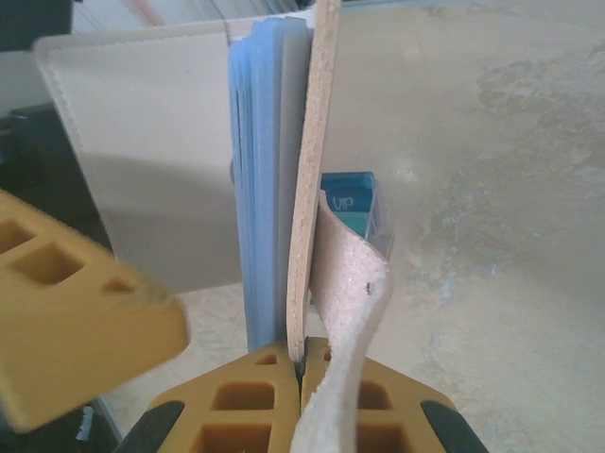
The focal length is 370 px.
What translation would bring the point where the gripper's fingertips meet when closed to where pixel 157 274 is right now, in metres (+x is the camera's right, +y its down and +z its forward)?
(-0.069, -0.010, 0.083)

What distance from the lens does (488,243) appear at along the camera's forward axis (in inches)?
12.86

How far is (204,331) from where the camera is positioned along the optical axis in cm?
43.0

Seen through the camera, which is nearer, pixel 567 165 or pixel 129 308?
pixel 129 308

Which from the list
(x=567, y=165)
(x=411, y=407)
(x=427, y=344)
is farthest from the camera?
(x=567, y=165)

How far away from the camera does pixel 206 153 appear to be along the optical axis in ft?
0.516

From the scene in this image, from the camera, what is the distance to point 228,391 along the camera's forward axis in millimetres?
71

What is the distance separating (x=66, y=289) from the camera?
0.072 m

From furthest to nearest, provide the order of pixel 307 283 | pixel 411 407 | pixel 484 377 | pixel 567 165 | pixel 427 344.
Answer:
1. pixel 567 165
2. pixel 427 344
3. pixel 484 377
4. pixel 307 283
5. pixel 411 407

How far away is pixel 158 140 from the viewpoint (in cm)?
15.2

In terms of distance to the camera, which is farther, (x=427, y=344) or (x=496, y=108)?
(x=496, y=108)

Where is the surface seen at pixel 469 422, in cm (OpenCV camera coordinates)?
(12.2, 14.3, 26.5)

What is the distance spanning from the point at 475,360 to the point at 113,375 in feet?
0.914

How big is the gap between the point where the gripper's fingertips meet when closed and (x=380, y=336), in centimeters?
25.4

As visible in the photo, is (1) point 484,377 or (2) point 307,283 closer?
(2) point 307,283

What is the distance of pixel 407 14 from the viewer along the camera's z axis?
1.885 ft

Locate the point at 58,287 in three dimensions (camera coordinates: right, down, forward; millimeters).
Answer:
(-47, 12, 71)

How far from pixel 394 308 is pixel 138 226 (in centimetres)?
24.7

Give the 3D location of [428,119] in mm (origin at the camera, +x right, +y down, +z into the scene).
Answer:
(152, -124, 438)

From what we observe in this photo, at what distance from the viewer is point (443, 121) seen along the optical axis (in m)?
0.425

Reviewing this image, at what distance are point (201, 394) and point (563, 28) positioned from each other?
52.8 centimetres

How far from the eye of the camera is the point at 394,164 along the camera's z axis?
0.426 metres

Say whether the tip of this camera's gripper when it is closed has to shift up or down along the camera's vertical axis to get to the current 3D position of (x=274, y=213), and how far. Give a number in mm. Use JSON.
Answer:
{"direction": "up", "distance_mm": 36}

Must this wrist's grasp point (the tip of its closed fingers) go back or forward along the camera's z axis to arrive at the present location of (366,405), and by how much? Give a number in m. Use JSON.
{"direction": "back", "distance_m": 0.022}

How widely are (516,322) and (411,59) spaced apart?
1.240 feet

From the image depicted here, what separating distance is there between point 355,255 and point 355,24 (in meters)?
0.664

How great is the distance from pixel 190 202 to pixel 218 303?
0.300 meters
